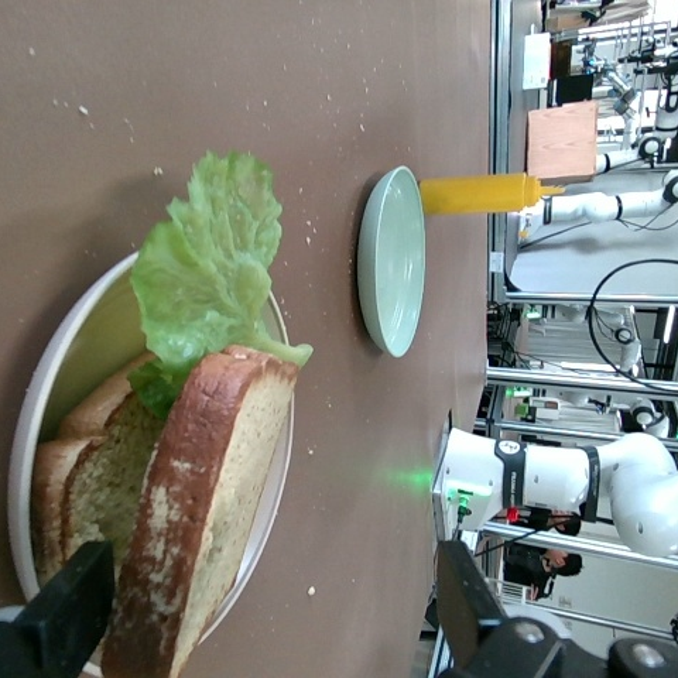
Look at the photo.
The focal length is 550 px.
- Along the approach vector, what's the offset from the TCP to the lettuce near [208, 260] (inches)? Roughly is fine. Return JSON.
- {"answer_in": 2}
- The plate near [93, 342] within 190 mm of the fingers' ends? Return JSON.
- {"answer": true}
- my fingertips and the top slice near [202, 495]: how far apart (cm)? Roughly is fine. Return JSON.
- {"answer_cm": 3}
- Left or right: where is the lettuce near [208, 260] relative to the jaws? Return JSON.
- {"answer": "left"}
